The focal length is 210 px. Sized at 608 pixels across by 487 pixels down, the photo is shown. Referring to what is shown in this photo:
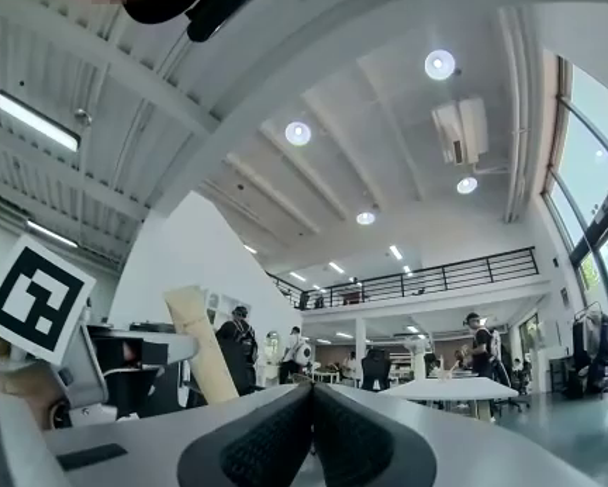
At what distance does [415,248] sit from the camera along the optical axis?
5.758 m

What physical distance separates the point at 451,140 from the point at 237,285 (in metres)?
4.994

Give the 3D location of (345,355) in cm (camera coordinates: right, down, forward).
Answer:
(135.9, 366.7, 627.9)

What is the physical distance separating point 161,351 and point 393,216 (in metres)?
7.037

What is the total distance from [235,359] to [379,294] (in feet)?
18.159

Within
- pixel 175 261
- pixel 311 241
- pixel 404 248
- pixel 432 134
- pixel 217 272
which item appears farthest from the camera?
pixel 311 241

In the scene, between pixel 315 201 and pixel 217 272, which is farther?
pixel 315 201

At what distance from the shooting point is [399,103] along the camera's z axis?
399.5 cm

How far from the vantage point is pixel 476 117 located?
10.468 feet

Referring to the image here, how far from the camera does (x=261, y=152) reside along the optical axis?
565.5 centimetres

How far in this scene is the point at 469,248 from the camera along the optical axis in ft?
15.817

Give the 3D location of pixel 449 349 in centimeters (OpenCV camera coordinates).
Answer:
(454.5, 316.7, 519.9)

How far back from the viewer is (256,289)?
14.553 ft

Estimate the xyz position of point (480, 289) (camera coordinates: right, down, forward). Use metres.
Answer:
(4.334, 0.973, 4.168)

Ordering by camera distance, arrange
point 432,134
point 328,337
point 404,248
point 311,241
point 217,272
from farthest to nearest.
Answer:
point 311,241 → point 328,337 → point 404,248 → point 432,134 → point 217,272

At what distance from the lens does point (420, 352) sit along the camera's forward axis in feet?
3.871

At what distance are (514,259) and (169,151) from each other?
710.4cm

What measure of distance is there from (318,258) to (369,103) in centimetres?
489.2

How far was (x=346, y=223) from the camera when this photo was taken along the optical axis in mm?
7377

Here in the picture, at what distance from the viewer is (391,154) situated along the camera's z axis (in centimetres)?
515.8

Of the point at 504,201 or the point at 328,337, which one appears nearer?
the point at 504,201

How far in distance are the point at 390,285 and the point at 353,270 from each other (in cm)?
142.0
